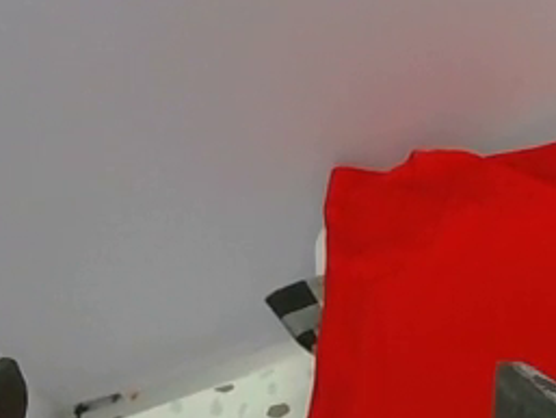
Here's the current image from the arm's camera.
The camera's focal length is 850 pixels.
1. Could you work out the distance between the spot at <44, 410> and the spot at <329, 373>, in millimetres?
Roughly 335 mm
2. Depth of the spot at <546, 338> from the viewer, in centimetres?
Roughly 49.1 cm
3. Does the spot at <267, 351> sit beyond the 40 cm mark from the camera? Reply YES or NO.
YES
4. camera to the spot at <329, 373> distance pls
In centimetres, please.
Roughly 52.5 cm
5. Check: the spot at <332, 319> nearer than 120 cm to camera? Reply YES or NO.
YES
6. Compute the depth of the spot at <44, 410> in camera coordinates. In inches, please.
Roughly 29.4 in
